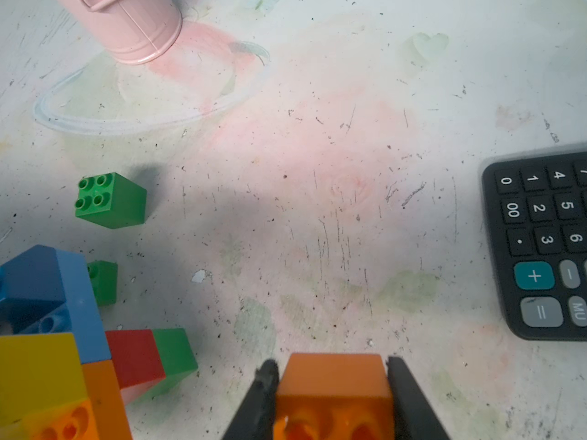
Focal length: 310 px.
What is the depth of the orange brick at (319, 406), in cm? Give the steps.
Physical size ≈ 2.8 cm
Opposite edges: (275, 406), (393, 406)
Size in the image = 393 − 275 = 118 px
Depth = focal length × physical size ÷ size in the image = 310 × 2.8 ÷ 118 = 7.4 cm
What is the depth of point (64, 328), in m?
0.156
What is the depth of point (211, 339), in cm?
24.2
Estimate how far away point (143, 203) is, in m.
0.290
